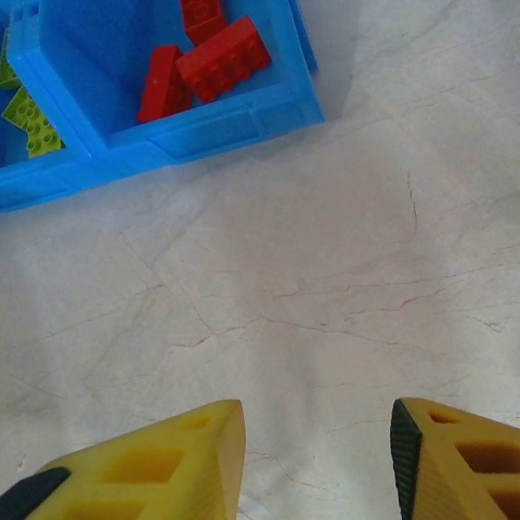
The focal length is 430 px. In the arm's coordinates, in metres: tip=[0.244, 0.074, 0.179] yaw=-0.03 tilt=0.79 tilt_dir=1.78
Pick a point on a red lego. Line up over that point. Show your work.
Red lego: pixel (233, 54)
Where the gripper would land: (384, 404)
Error right in the picture ≈ -0.089 m
Error up in the picture ≈ 0.240 m
Picture right, in the arm's axes = (cos(yaw), sin(yaw)) = (cos(-0.03), sin(-0.03)) = (1.000, -0.030)
Picture up, in the arm's axes = (-sin(yaw), cos(yaw)) = (0.030, 1.000)
Move = error right × picture right + error up × picture up = -0.089 × (1.000, -0.030) + 0.240 × (0.030, 1.000) = (-0.082, 0.243) m
Goal = tip + move = (0.244, 0.074) + (-0.082, 0.243) = (0.162, 0.317) m
Distance to move = √((-0.082)² + 0.243²) = 0.256 m
Lined up to begin with (within 0.02 m)? 0.256 ≥ 0.02, so no
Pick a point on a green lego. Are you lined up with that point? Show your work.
Green lego: pixel (7, 80)
Where the gripper would land: (384, 404)
Error right in the picture ≈ -0.319 m
Error up in the picture ≈ 0.280 m
Picture right, in the arm's axes = (cos(yaw), sin(yaw)) = (cos(-0.03), sin(-0.03)) = (1.000, -0.030)
Picture up, in the arm's axes = (-sin(yaw), cos(yaw)) = (0.030, 1.000)
Move = error right × picture right + error up × picture up = -0.319 × (1.000, -0.030) + 0.280 × (0.030, 1.000) = (-0.311, 0.290) m
Goal = tip + move = (0.244, 0.074) + (-0.311, 0.290) = (-0.067, 0.364) m
Distance to move = √((-0.311)² + 0.290²) = 0.425 m
Lined up (within 0.02 m)? 0.425 ≥ 0.02, so no
